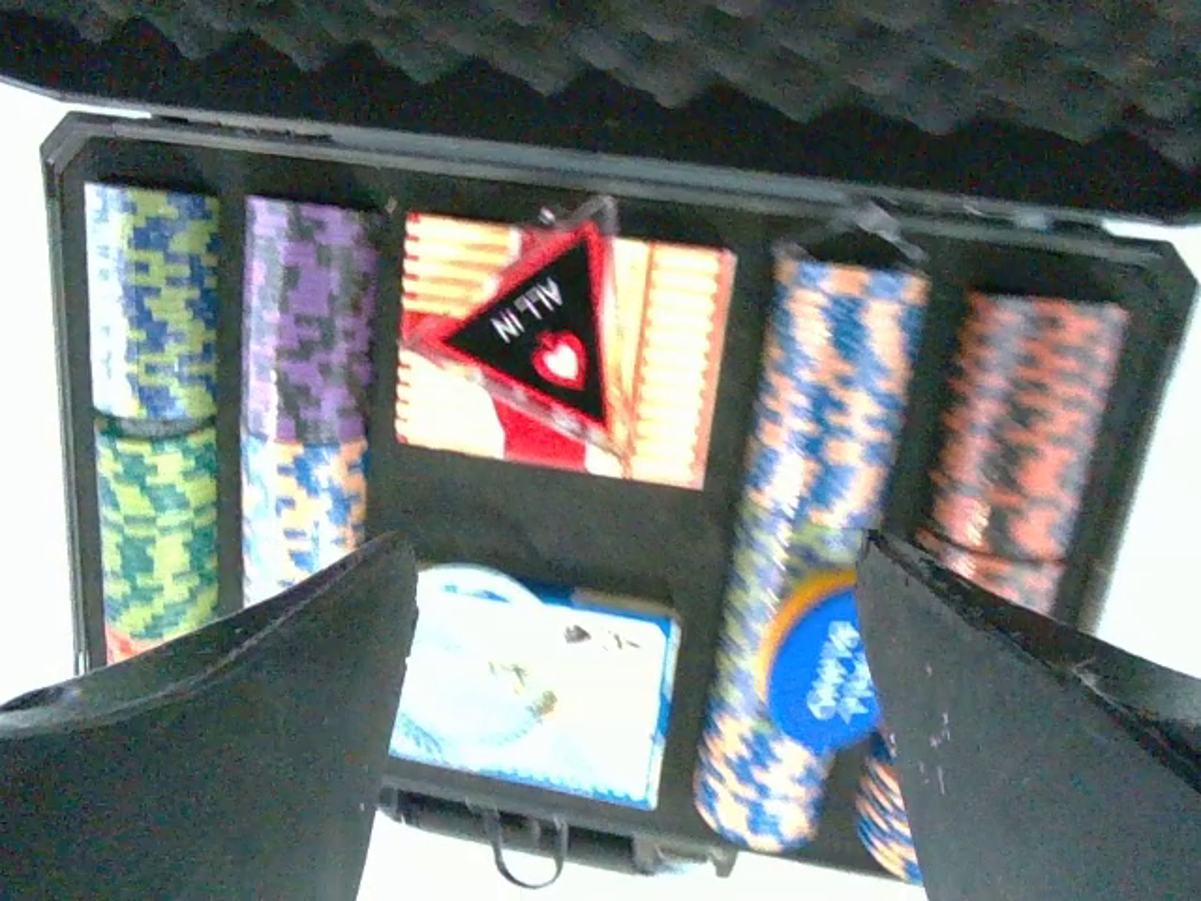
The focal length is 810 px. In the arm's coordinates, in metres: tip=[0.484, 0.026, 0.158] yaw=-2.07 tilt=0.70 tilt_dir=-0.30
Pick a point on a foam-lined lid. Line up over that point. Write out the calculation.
Foam-lined lid: at (1170, 111)
Where the gripper would land: (683, 457)
Gap right in the image ≈ 0.109 m
Gap up in the image ≈ 0.086 m
Image right, in the arm's axes = (cos(yaw), sin(yaw)) = (cos(-2.07), sin(-2.07)) = (-0.479, -0.878)
Image up, in the arm's axes = (-sin(yaw), cos(yaw)) = (0.878, -0.479)
Move = gap right × image right + gap up × image up = 0.109 × (-0.479, -0.878) + 0.086 × (0.878, -0.479) = (0.023, -0.137) m
New position = tip + move = (0.484, 0.026) + (0.023, -0.137) = (0.507, -0.111) m
Distance to move = √(0.023² + (-0.137)²) = 0.139 m
Lined up before moving (within 0.02 m)? 0.139 ≥ 0.02, so no
